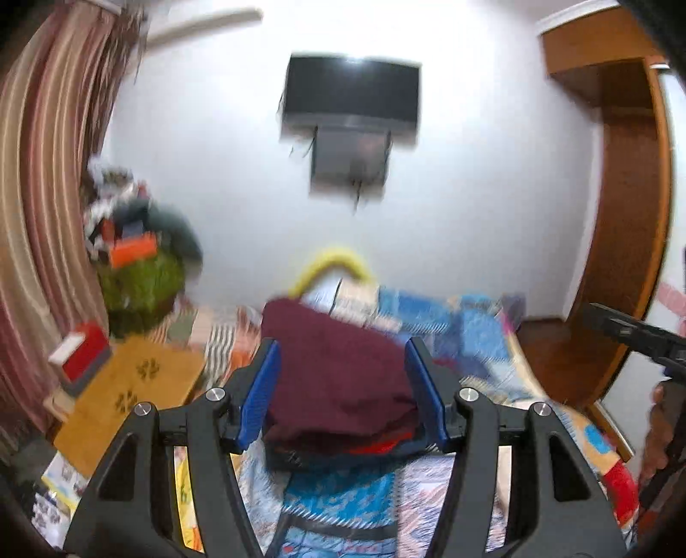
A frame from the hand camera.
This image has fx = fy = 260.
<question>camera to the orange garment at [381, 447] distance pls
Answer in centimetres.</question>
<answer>~32.1 centimetres</answer>
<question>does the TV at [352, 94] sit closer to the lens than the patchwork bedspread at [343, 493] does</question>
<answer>No</answer>
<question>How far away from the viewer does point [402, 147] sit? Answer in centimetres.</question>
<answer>~133.6 centimetres</answer>
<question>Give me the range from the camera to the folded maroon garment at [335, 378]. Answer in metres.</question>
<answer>~0.335 metres</answer>
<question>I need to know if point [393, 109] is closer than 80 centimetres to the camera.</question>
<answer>No</answer>
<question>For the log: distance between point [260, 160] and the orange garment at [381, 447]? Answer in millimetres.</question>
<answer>~1449 millimetres</answer>
